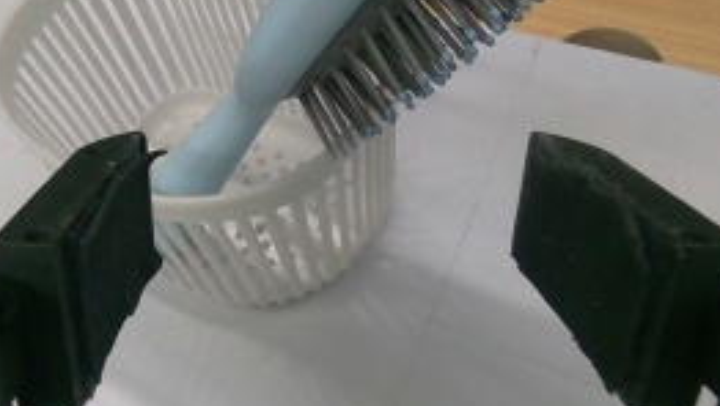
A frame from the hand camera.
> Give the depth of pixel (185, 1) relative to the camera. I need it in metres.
0.223 metres from the camera.
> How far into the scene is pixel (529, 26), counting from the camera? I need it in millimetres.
321 millimetres from the camera.
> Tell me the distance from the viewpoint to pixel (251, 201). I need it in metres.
It's 0.151 metres away.
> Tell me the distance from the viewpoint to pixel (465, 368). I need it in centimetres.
21.5 centimetres.
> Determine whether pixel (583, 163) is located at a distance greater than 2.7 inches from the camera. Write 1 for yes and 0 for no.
1
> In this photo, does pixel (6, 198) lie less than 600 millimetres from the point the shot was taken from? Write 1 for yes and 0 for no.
1
